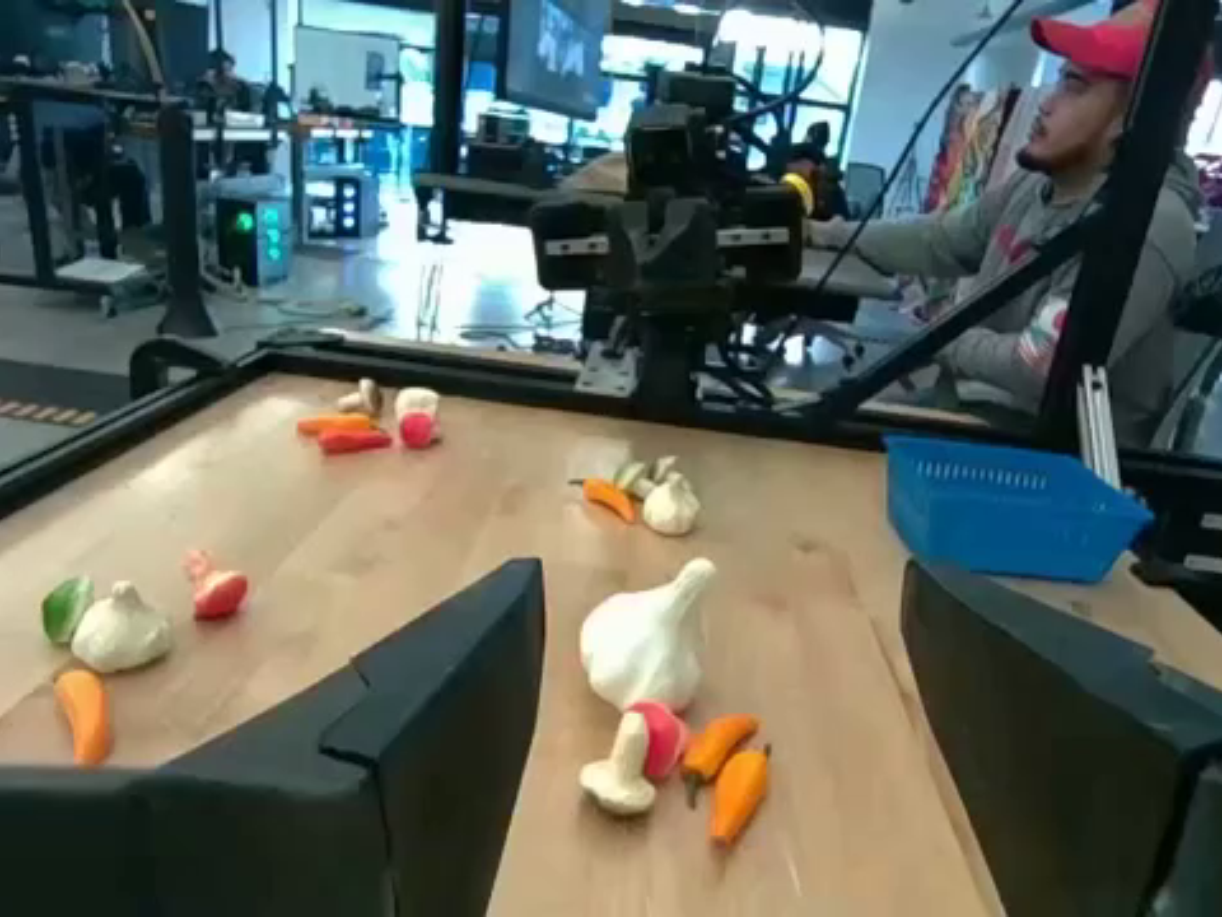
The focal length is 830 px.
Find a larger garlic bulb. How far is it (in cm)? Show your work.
Location: (640, 627)
Edge pixels: (585, 624), (701, 639)
Size in pixels = √((701 - 585)² + (639 - 624)²) = 117 px
Actual size ≈ 5.2 cm
Depth = focal length · actual size / size in pixels = 830 · 5.2 / 117 = 36.9 cm
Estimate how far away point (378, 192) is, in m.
4.748
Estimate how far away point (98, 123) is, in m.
3.704
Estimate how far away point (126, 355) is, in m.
3.261
